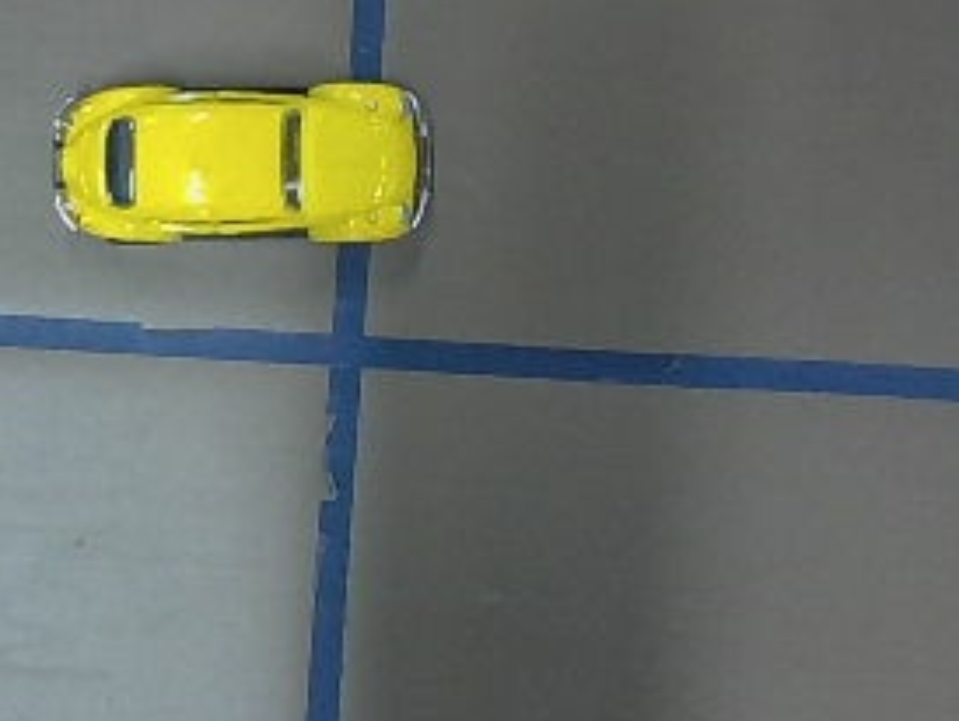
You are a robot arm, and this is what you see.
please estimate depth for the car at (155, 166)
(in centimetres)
47.0 cm
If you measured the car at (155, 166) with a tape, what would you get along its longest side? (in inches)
4.4 in
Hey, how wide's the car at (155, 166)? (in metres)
0.042 m
